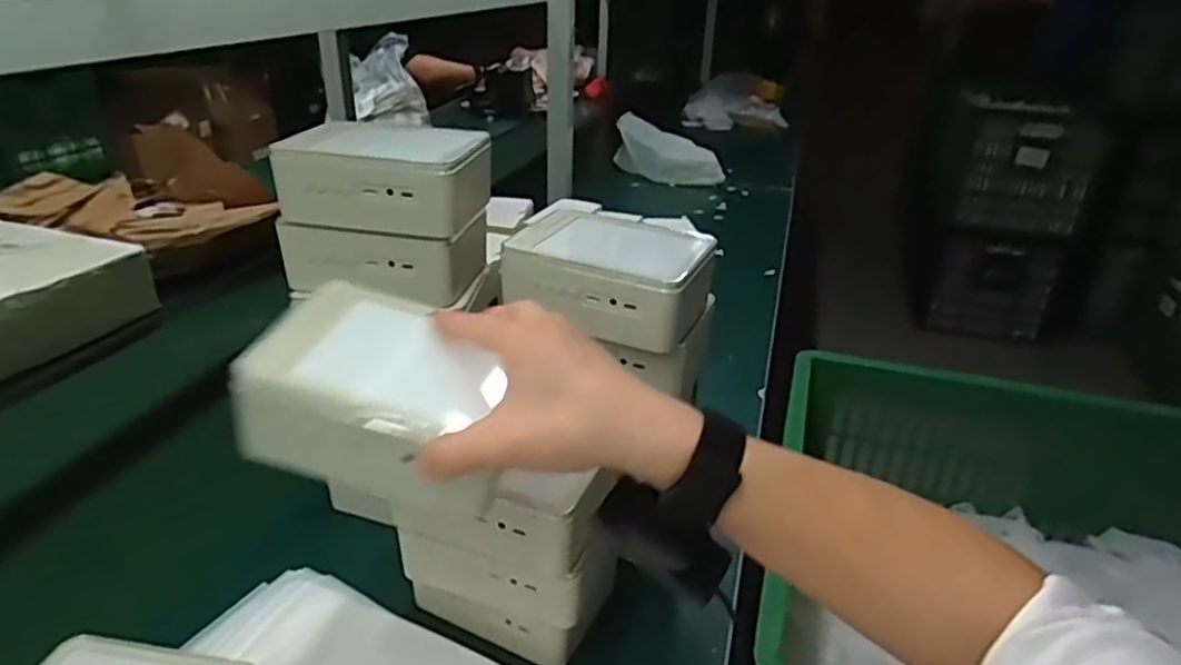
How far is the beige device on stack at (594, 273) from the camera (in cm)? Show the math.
Opposite edges: (501, 255), (708, 297)
True span ≈ 15.9 cm
Span in the image = √((708 − 501)² + (297 − 255)²) = 211 px
Focal length ≈ 720 px
Distance = focal length × true span ÷ span in the image = 720 × 15.9 ÷ 211 = 54.3 cm
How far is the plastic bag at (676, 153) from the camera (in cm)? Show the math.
Opposite edges: (616, 126), (725, 176)
True span ≈ 28.3 cm
Span in the image = √((725 − 616)² + (176 − 126)²) = 120 px
Distance = focal length × true span ÷ span in the image = 720 × 28.3 ÷ 120 = 169.8 cm
